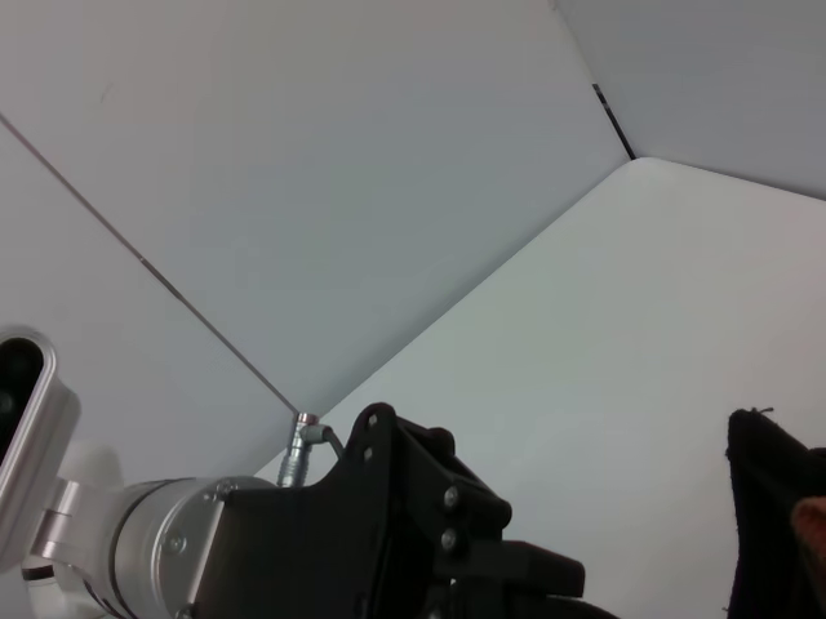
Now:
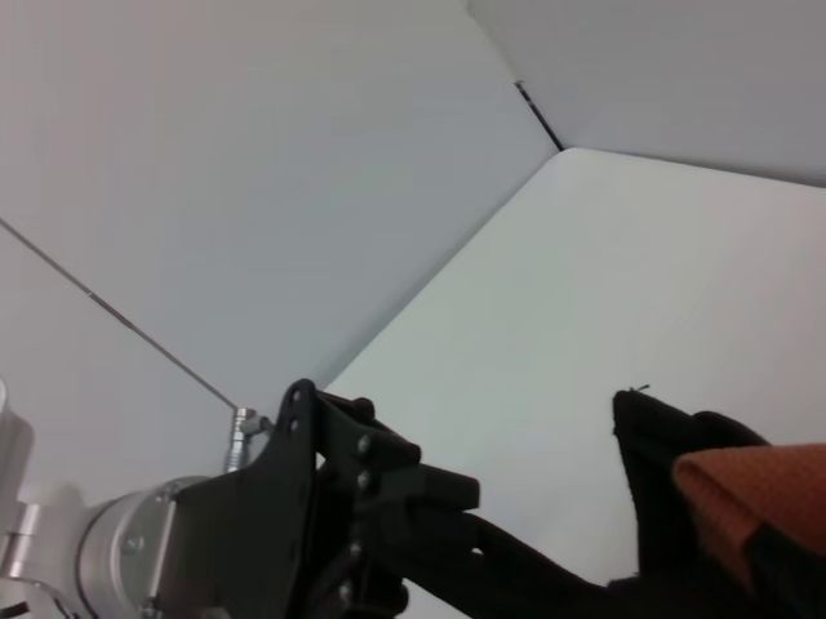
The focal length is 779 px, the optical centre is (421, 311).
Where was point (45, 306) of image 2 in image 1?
[100, 270]
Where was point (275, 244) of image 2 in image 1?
[332, 229]
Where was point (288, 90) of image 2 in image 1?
[360, 74]
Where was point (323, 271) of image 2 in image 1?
[377, 261]
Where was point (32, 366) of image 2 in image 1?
[82, 329]
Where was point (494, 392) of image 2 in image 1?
[544, 402]
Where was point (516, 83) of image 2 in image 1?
[594, 84]
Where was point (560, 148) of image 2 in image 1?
[632, 157]
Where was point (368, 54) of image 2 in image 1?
[445, 44]
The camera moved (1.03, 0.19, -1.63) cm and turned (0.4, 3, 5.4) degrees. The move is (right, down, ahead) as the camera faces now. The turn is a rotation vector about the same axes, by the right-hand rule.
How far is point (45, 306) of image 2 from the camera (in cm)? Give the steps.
Same point in image 1: (100, 270)
Lens distortion: small
Without the rotation = (100, 270) rotated by (-0.4, -3, -5.4) degrees = (49, 308)
Disparity in x = 49 - 45 = 4 px, too small to triangulate
Depth ≈ 64.8 cm
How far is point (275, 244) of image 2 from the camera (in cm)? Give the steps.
Same point in image 1: (332, 229)
Lens distortion: small
Without the rotation = (332, 229) rotated by (-0.4, -3, -5.4) degrees = (283, 245)
Disparity in x = 283 - 275 = 8 px, too small to triangulate
Depth ≈ 71.9 cm
